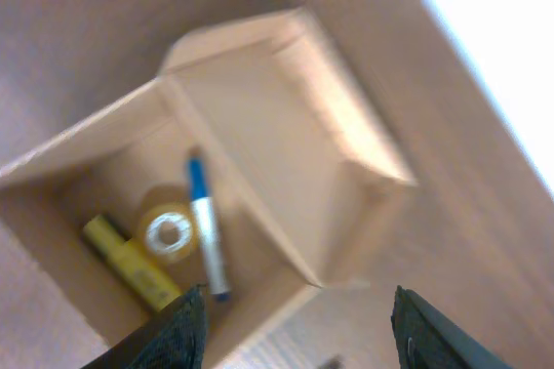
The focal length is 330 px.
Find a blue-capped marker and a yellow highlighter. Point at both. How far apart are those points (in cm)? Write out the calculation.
Blue-capped marker: pixel (200, 200), depth ≈ 31.5 cm
Yellow highlighter: pixel (151, 282), depth ≈ 30.1 cm
Difference across the image ≈ 8.5 cm
Depth difference = 31.5 - 30.1 = 1.4 cm
Total distance = √(difference across the image² + depth difference²) = √(8.5² + 1.4²) = 8.6 cm
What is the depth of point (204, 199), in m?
0.316
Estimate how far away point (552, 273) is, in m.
0.449
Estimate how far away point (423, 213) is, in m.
0.397
